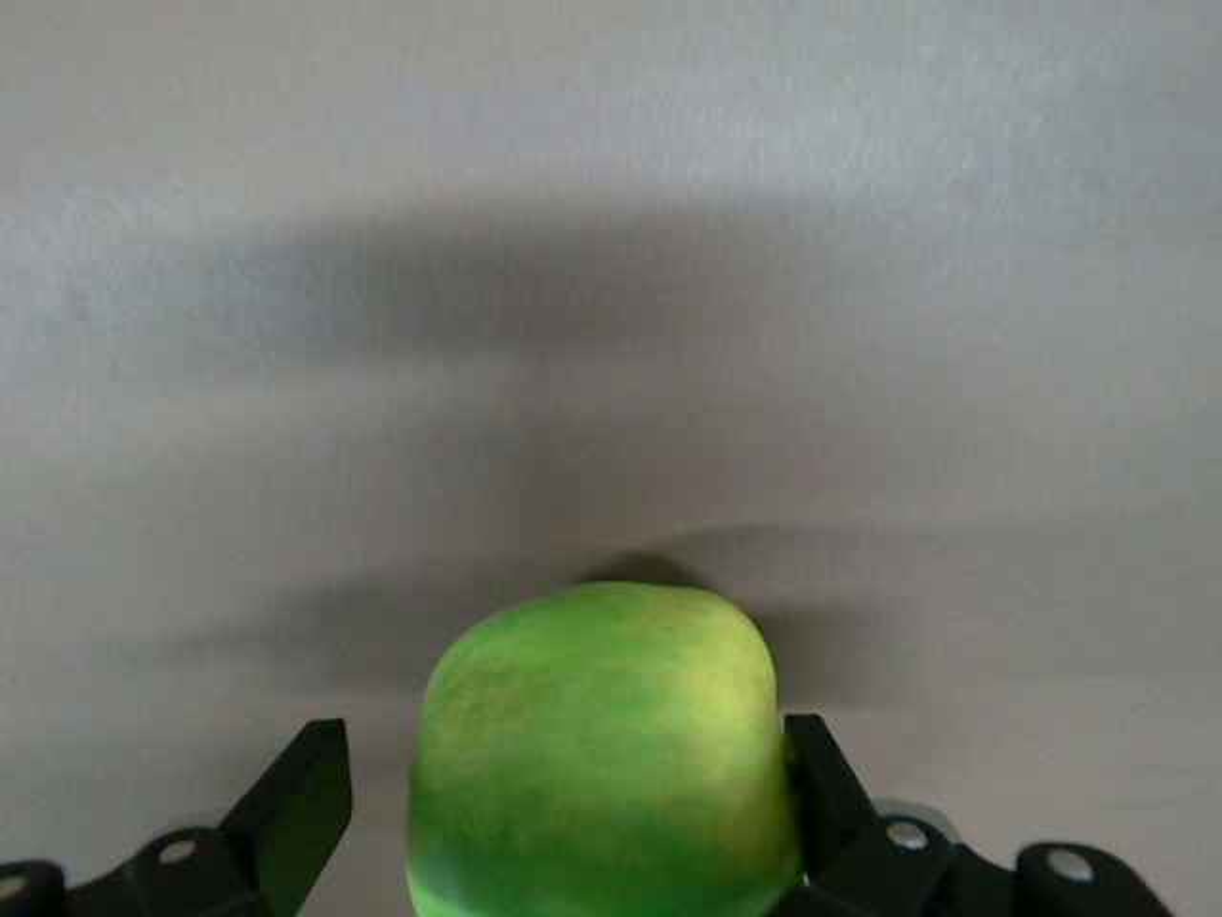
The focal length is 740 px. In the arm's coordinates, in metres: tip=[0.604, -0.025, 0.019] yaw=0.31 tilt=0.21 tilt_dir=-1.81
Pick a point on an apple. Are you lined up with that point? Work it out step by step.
Apple: pixel (600, 774)
Going straight down, the gripper lands at: (581, 672)
Offset right in the picture ≈ 0.012 m
Offset up in the picture ≈ 0.021 m (as if seen from straight overhead; perspective puts the point's pixel below the landing spot)
Picture right, in the arm's axes = (cos(yaw), sin(yaw)) = (cos(0.31), sin(0.31)) = (0.952, 0.305)
Picture up, in the arm's axes = (-sin(yaw), cos(yaw)) = (-0.305, 0.952)
Move = offset right × picture right + offset up × picture up = 0.012 × (0.952, 0.305) + 0.021 × (-0.305, 0.952) = (0.005, 0.024) m
Target = tip + move = (0.604, -0.025) + (0.005, 0.024) = (0.609, -0.001) m
Length of the move = √(0.005² + 0.024²) = 0.025 m
Lined up (within 0.02 m)? 0.025 ≥ 0.02, so no
